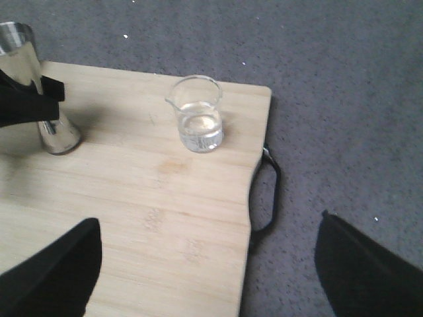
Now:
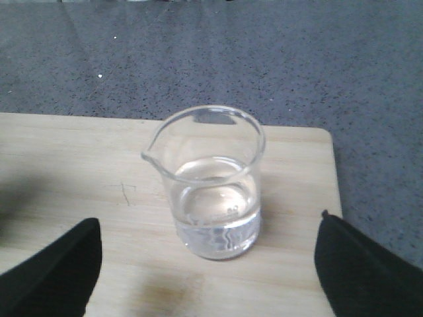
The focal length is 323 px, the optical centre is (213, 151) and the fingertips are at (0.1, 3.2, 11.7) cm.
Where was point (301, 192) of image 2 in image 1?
[246, 123]
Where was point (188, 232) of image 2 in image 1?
[185, 138]
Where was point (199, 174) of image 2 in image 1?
[192, 109]
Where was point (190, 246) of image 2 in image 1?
[186, 145]
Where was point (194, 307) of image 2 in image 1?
[187, 170]
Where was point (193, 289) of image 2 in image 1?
[187, 164]
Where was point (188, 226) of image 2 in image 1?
[186, 135]
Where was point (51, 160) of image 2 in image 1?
[105, 98]
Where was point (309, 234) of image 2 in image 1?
[246, 143]
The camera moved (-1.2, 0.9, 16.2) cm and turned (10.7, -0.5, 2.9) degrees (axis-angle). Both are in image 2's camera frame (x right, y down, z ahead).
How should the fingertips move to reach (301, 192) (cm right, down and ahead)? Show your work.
Match in image 1: (246, 123)
Lens distortion: small
Corrected for the turn = (246, 123) rotated by (-10.7, 0.5, -2.9) degrees = (249, 182)
Parallax in x = 249 - 301 = -52 px
Pixels from centre = 249 - 213 = 36 px
Depth = (focal length * move right - pixels from centre * move ahead) / parallax = (323 * (-1.2) - 36 * 16.2) / (-52) = (-387.6 - 583.2) / (-52) = -970.8 / (-52) = 18.7 cm
Right of the camera = (x - centre x) * depth / focal length = (301 - 213) * 18.7 / 323 = 5.1 cm
Down from the camera = (y - centre y) * depth / focal length = (192 - 151) * 18.7 / 323 = 2.4 cm
Offset = (right, down, depth) - fingertips = (5.1, 2.4, 18.7) - (0.1, 3.2, 11.7) = (5.0, -0.8, 7.0) cm
If I closed now, would that point be between the fingertips? no
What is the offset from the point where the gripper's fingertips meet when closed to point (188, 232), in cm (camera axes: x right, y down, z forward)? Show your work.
Match in image 1: (185, 138)
Lens distortion: small
Corrected for the turn = (185, 138) rotated by (-10.7, 0.5, -2.9) degrees = (188, 200)
Parallax in y = 200 - 232 = -32 px
Pixels from centre = 200 - 151 = 49 px
Depth = (focal length * move down - pixels from centre * move ahead) / parallax = (323 * 0.9 - 49 * 16.2) / (-32) = (290.7 - 793.8) / (-32) = -503.1 / (-32) = 15.7 cm
Right of the camera = (x - centre x) * depth / focal length = (188 - 213) * 15.7 / 323 = -1.2 cm
Down from the camera = (y - centre y) * depth / focal length = (232 - 151) * 15.7 / 323 = 3.9 cm
Offset = (right, down, depth) - fingertips = (-1.2, 3.9, 15.7) - (0.1, 3.2, 11.7) = (-1.3, 0.7, 4.0) cm
If I closed now, would that point be between the fingertips? no
